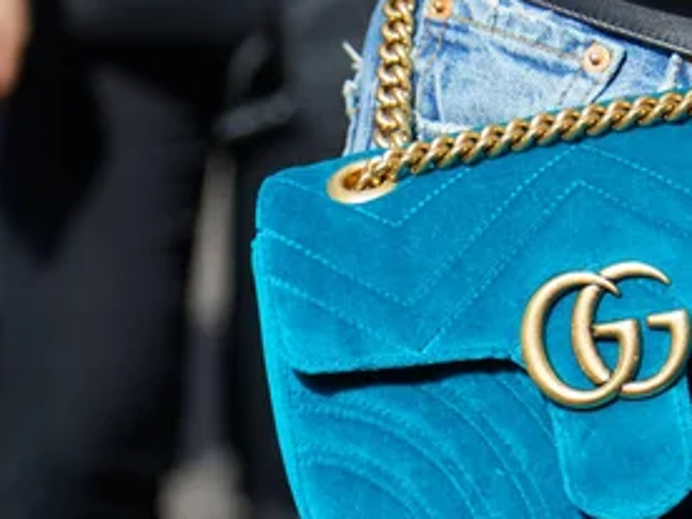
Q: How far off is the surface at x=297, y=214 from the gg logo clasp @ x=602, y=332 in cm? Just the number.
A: 11
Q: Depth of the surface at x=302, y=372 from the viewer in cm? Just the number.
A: 81
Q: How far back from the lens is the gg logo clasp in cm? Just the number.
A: 79
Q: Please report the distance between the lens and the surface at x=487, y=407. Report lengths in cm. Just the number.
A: 81
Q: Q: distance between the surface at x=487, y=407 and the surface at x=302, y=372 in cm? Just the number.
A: 6
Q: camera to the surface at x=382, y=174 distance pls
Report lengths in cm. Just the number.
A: 82
